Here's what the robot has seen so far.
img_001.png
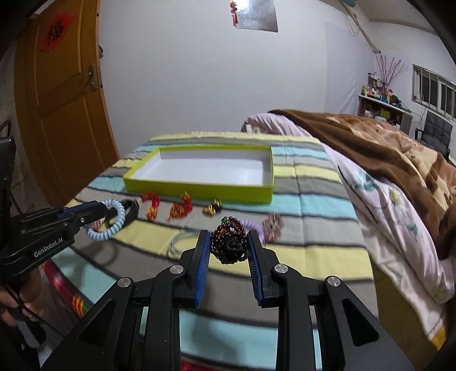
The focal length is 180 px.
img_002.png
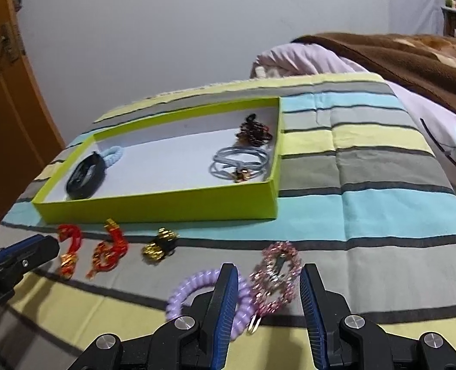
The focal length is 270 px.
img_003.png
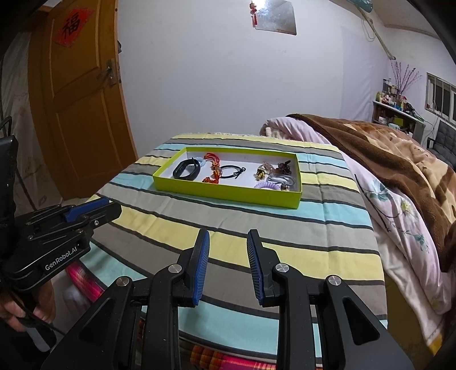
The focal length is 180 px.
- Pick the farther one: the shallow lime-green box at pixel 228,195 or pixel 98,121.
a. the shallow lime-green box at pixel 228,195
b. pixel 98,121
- b
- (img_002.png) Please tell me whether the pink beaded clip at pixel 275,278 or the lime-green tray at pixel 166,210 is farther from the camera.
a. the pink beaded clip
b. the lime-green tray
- b
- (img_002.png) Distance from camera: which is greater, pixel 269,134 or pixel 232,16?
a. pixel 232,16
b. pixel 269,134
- a
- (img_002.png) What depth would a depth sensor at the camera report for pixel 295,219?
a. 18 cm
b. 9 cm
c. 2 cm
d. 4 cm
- a
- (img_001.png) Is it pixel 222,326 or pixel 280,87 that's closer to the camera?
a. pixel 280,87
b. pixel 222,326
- b
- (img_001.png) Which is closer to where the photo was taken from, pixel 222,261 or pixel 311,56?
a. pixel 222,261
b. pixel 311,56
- a
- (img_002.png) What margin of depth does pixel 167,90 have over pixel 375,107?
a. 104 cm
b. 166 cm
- a
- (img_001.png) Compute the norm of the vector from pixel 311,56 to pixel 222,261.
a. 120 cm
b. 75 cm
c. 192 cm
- c
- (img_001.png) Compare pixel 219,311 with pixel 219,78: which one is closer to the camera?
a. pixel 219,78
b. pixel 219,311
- b
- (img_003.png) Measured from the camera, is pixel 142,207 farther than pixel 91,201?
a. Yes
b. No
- a
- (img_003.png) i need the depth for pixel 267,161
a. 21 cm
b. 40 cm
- b
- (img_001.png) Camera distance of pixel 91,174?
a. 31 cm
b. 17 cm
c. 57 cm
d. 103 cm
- d
